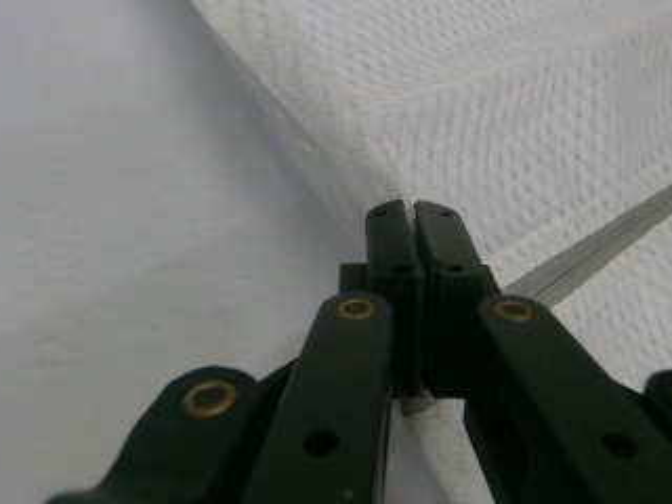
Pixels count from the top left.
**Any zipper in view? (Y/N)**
Y.

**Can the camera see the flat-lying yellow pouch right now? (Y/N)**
N.

